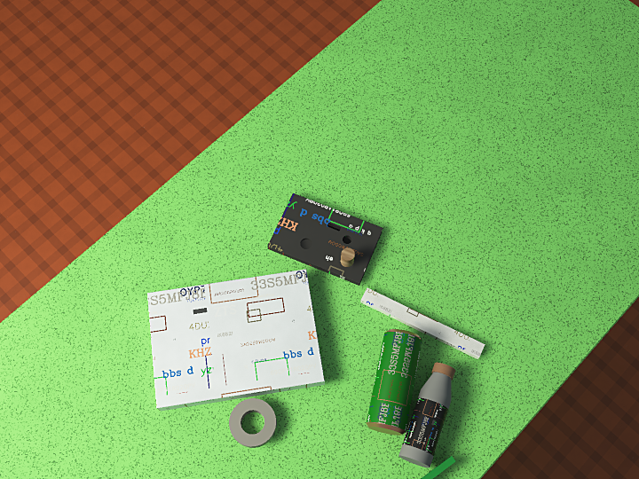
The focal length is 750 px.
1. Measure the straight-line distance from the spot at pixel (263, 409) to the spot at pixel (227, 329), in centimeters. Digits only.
12.0
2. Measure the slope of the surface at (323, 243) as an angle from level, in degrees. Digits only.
0
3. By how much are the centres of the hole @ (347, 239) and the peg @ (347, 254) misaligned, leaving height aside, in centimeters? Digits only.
3.3
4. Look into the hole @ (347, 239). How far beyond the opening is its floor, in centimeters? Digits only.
1.1
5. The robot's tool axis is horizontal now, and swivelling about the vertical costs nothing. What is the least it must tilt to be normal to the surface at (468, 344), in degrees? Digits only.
90
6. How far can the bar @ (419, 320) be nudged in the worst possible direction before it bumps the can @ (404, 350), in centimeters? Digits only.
1.8
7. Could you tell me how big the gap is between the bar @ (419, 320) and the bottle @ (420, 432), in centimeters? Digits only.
3.5
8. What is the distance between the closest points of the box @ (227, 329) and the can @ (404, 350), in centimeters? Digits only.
6.6
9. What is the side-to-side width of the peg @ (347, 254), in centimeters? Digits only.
1.9
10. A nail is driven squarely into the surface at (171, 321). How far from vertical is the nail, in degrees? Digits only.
0
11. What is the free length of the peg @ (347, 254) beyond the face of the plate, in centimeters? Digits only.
2.9
